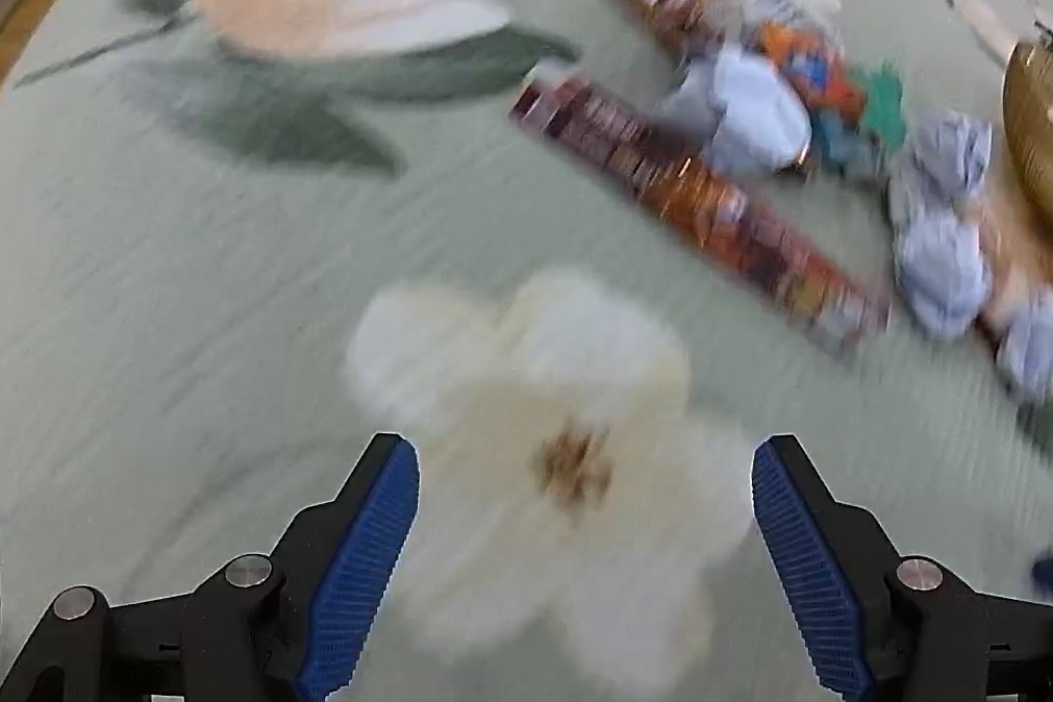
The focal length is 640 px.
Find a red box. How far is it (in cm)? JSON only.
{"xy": [691, 197], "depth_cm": 24.3}
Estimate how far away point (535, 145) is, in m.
0.251
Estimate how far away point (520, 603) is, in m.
0.160
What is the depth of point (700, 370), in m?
0.221
